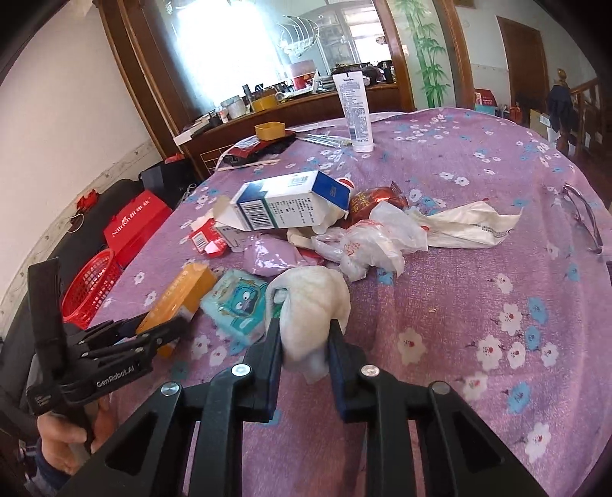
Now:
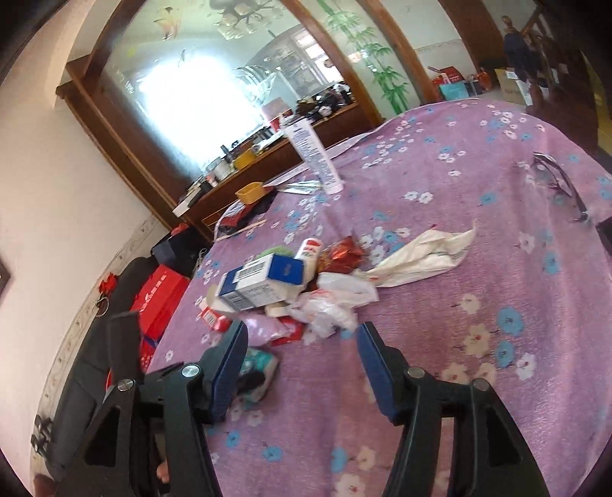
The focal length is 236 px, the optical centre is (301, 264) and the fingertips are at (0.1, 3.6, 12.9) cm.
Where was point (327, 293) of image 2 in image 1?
[379, 226]
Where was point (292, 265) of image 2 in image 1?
[337, 188]
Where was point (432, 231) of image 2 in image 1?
[484, 203]
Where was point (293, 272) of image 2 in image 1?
[338, 196]
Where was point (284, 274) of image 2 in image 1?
[329, 193]
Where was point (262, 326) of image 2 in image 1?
[277, 252]
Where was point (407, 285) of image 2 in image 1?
[445, 250]
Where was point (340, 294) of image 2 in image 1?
[393, 230]
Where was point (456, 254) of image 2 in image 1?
[500, 233]
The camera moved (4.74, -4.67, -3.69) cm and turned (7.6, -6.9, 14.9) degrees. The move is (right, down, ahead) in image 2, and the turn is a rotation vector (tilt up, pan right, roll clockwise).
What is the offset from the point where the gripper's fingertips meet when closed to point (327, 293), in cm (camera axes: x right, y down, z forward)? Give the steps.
Same point in image 1: (379, 226)
Lens distortion: small
With the camera's turn undone = (379, 226) rotated by (-7.6, 6.9, -14.9) degrees = (401, 233)
Shift in x = 401 − 327 = 74 px
Pixels from centre = 401 − 301 = 100 px
Depth = (focal length × move right − pixels from centre × move ahead) ÷ shift = (236 × 4.74 − 100 × (-3.69)) ÷ 74 = (1118.64 − (-369)) ÷ 74 = 1487.64 ÷ 74 = 20.1 cm
Right of the camera = (x − centre x) × depth ÷ focal length = (327 − 301) × 20.1 ÷ 236 = 2.2 cm
Down from the camera = (y − centre y) × depth ÷ focal length = (293 − 264) × 20.1 ÷ 236 = 2.5 cm
From the fingertips = (right, down, depth) − fingertips = (2.2, 2.5, 20.1) − (0.1, 3.6, 12.9) = (2.1, -1.1, 7.2) cm
Between the fingers? no
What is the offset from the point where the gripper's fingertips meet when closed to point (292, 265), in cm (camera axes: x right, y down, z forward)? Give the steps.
Same point in image 1: (337, 188)
Lens distortion: small
With the camera's turn undone = (337, 188) rotated by (-7.6, 6.9, -14.9) degrees = (348, 210)
Shift in x = 348 − 292 = 56 px
Pixels from centre = 348 − 301 = 47 px
Depth = (focal length × move right − pixels from centre × move ahead) ÷ shift = (236 × 4.74 − 47 × (-3.69)) ÷ 56 = (1118.64 − (-173.43)) ÷ 56 = 1292.07 ÷ 56 = 23.1 cm
Right of the camera = (x − centre x) × depth ÷ focal length = (292 − 301) × 23.1 ÷ 236 = -0.9 cm
Down from the camera = (y − centre y) × depth ÷ focal length = (265 − 264) × 23.1 ÷ 236 = 0.1 cm
From the fingertips = (right, down, depth) − fingertips = (-0.9, 0.1, 23.1) − (0.1, 3.6, 12.9) = (-1.0, -3.5, 10.2) cm
Between the fingers? no
